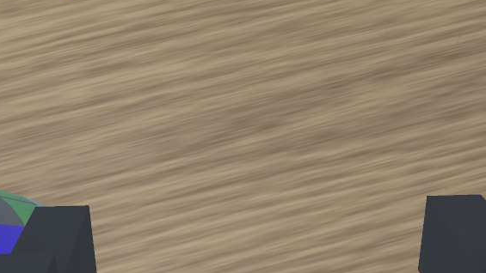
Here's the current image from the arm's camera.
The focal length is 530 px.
how far the point at column 48, row 172 from gripper fingers
Round it.
13 cm
how far the point at column 155, row 164 from gripper fingers
Round it.
11 cm
